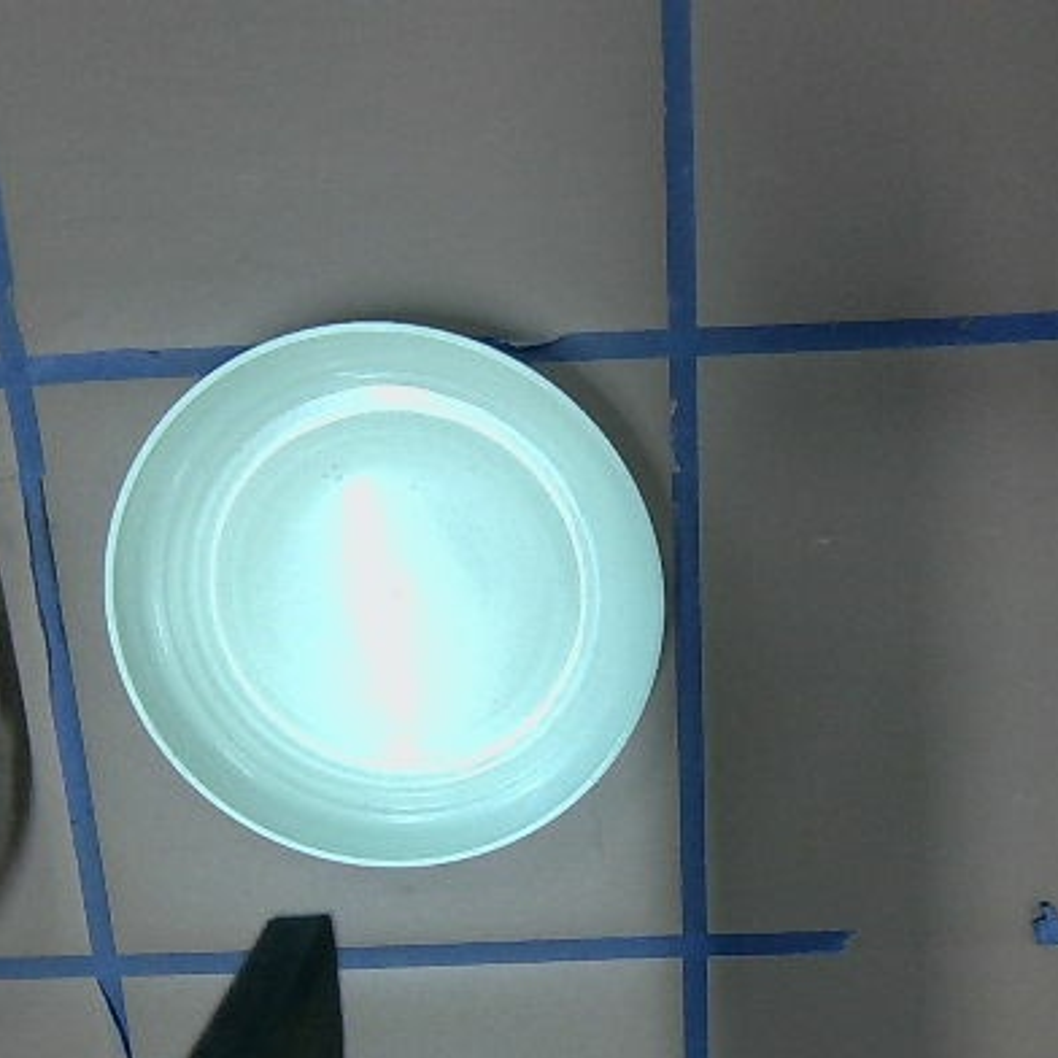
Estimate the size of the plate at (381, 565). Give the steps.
Real size: about 19.7 cm
Edges: (106, 595), (662, 595)
Size in pixels = 662 - 106 = 556 px
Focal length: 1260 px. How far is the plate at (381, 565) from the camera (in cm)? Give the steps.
Distance from the camera = focal length * real size / size in pixels = 1260 * 19.7 / 556 = 44.6 cm
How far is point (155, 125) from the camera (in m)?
0.427
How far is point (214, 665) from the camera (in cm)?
46.7
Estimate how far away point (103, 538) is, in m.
0.466
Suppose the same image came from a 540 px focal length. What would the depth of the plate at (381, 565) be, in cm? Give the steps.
Distance from the camera = focal length * real size / size in pixels = 540 * 19.7 / 556 = 19.1 cm
